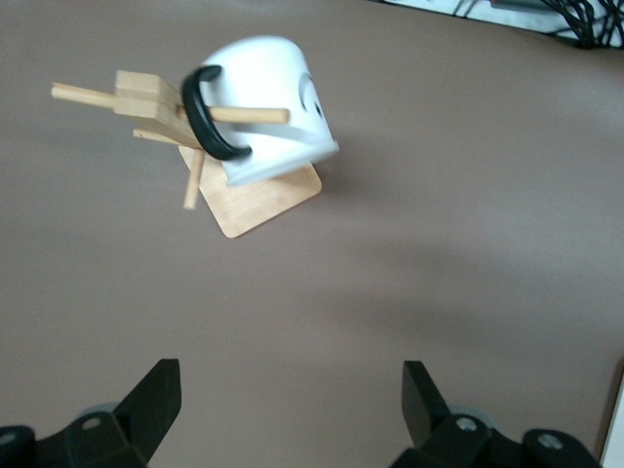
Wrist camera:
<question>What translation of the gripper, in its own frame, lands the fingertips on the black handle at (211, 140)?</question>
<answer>2.2 inches to the left / 4.6 inches up / 3.2 inches forward.</answer>
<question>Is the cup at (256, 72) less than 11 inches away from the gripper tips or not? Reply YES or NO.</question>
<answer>YES.</answer>
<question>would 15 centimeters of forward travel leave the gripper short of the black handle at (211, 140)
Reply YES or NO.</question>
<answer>NO.</answer>
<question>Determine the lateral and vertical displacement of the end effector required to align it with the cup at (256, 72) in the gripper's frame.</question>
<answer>1.1 inches to the left / 6.4 inches up.</answer>
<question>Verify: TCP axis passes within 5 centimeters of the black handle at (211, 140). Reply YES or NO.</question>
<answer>NO.</answer>
